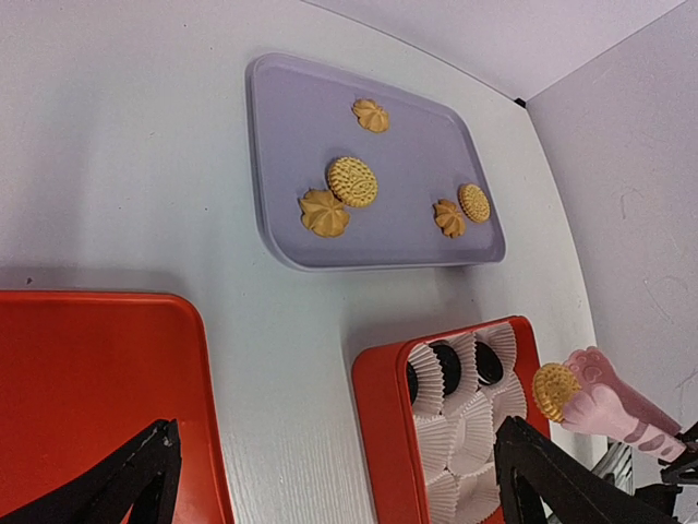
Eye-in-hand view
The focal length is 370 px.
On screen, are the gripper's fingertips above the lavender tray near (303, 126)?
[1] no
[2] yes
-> [1]
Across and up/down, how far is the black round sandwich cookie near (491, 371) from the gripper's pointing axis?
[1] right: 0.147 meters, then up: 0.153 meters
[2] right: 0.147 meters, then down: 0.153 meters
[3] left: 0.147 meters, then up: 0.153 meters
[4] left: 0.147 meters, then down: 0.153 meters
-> [2]
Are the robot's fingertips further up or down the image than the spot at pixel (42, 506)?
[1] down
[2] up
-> [2]
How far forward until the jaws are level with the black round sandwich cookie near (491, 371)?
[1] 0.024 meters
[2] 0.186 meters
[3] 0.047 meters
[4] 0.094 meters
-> [2]
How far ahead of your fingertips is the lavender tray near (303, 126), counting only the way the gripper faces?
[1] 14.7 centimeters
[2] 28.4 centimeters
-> [2]
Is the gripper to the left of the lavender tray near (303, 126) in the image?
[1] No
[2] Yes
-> [1]
